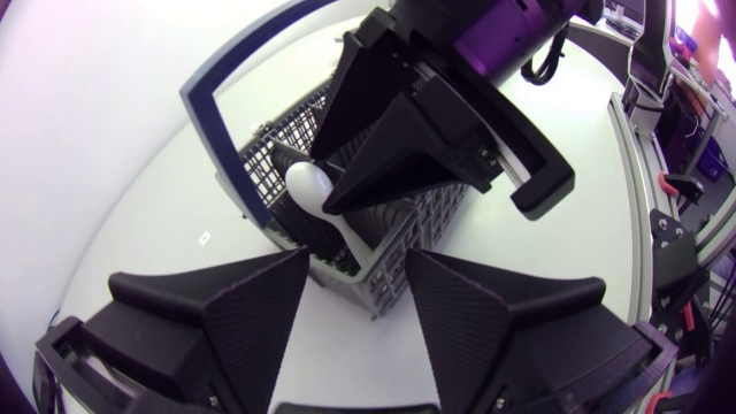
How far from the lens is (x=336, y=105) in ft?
0.494

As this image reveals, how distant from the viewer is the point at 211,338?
0.039 meters

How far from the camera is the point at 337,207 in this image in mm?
131

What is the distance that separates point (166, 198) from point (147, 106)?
27.2cm

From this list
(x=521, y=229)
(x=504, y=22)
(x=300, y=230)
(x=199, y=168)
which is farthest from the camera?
(x=199, y=168)

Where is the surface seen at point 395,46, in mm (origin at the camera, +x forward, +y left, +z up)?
(132, -22, 80)

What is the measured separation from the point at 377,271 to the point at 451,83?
0.348ft

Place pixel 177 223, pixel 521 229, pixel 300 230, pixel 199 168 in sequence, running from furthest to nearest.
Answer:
pixel 199 168, pixel 177 223, pixel 521 229, pixel 300 230

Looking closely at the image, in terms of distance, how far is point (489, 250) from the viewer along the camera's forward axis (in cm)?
22.2

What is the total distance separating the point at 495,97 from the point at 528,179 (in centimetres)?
3.1

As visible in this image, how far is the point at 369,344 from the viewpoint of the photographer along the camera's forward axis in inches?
7.58

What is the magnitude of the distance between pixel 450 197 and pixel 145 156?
66.5 centimetres

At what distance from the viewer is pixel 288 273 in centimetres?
8.4

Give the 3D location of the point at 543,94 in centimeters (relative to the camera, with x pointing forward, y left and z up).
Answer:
(35.1, -32.7, 16.3)

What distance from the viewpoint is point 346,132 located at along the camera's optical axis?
0.547 feet

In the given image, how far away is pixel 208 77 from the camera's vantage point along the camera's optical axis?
0.088 m

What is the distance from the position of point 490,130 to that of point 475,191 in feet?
0.681

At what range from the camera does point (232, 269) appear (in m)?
0.063

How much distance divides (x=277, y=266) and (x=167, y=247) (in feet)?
1.160

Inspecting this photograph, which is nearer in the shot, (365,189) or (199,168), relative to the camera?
(365,189)

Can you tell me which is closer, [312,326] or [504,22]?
[504,22]

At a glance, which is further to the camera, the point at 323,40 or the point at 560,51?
the point at 323,40

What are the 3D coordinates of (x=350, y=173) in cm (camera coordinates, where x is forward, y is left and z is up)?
(11.9, 0.3, 0.7)
